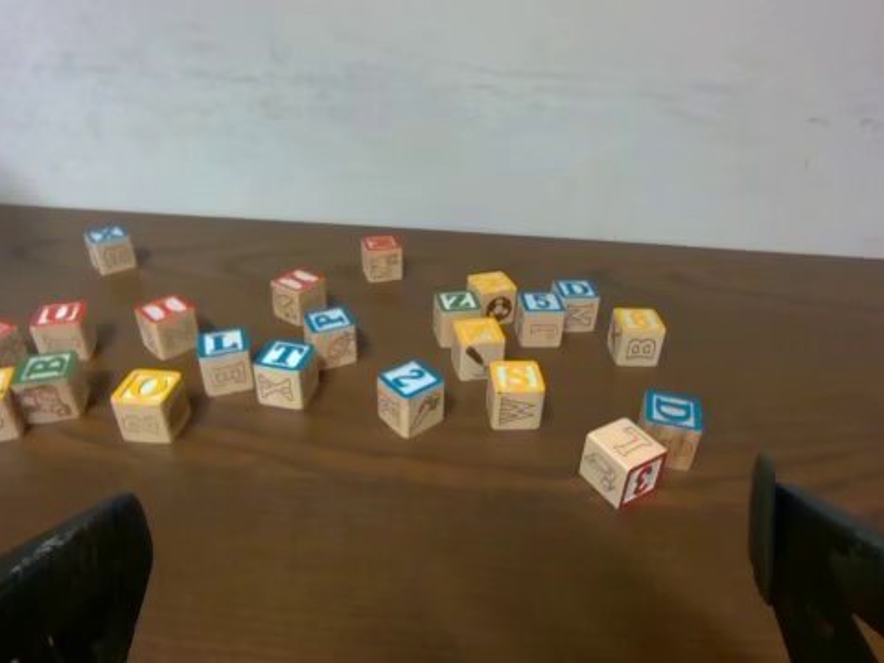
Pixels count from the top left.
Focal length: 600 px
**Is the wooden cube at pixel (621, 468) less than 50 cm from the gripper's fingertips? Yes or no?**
Yes

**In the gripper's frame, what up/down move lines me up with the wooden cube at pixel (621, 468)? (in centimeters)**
11.8 cm down

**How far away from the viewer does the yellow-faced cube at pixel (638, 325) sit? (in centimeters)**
40.7 cm

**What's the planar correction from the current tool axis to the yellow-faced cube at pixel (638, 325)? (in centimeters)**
12.9 cm right, 9.5 cm down

